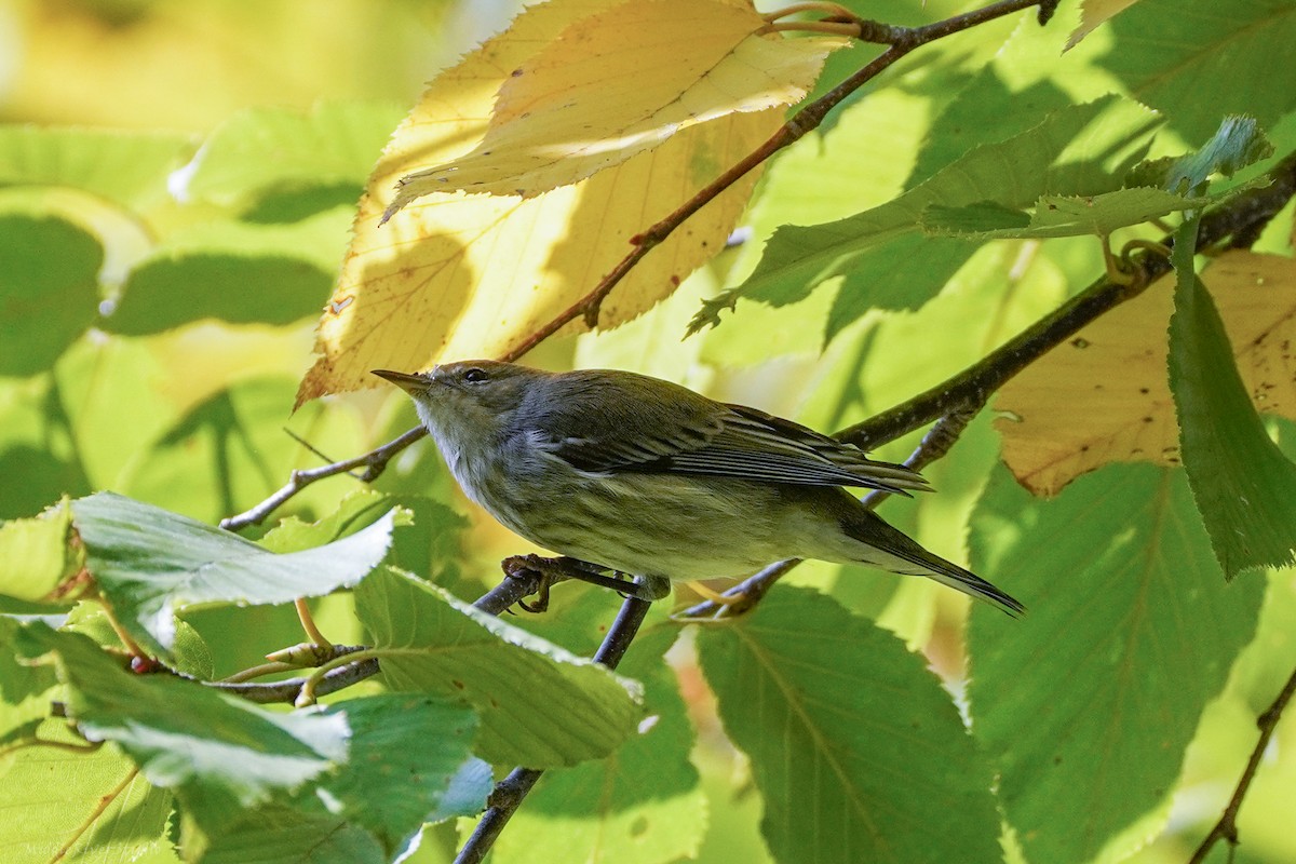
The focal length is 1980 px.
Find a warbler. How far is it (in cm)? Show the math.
Pixel: (663, 474)
Edges: (374, 370), (1022, 609)
Span in the image = sqrt((1022 - 374)^2 + (609 - 370)^2) = 691 px
Actual span: about 13.7 cm
Depth = focal length * actual span / span in the image = 1980 * 13.7 / 691 = 39.3 cm
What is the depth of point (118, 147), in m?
0.39
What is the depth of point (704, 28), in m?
0.30
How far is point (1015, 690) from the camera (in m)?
0.34
